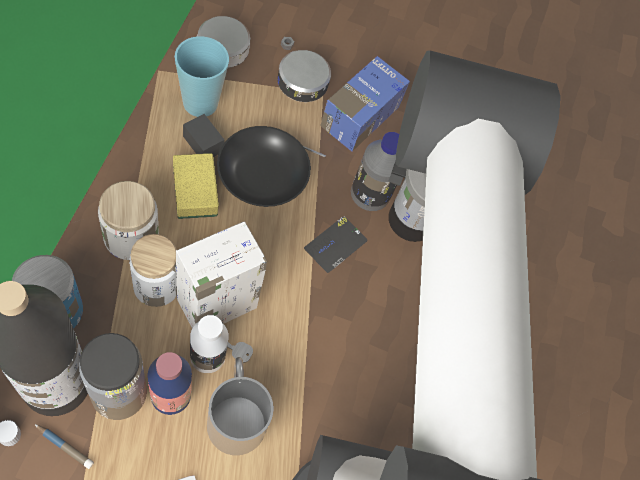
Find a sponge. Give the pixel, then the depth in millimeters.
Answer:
[195, 186], 1151 millimeters

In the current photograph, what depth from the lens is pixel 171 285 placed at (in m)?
1.048

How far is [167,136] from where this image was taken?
1.219m

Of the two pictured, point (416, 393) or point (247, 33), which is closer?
point (416, 393)

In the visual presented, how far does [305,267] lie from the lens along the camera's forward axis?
1159 mm

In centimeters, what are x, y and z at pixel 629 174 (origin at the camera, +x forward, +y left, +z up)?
(132.6, -52.1, 11.0)

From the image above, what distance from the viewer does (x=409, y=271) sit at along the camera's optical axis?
118.3 cm

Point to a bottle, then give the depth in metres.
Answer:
(170, 383), 0.937 metres

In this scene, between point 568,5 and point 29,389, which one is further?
point 568,5

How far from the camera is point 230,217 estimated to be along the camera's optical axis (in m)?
1.175

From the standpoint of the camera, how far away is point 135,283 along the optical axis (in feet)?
3.428

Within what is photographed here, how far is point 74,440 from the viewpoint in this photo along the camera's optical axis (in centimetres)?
100.5

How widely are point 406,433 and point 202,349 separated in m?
0.307

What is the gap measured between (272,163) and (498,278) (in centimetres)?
74.2

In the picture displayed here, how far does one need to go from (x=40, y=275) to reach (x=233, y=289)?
0.784 ft

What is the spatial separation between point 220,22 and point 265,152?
240mm

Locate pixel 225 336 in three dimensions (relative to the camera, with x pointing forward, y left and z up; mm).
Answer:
(998, 120, -122)

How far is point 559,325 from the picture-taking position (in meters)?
1.182

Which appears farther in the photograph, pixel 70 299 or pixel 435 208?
pixel 70 299
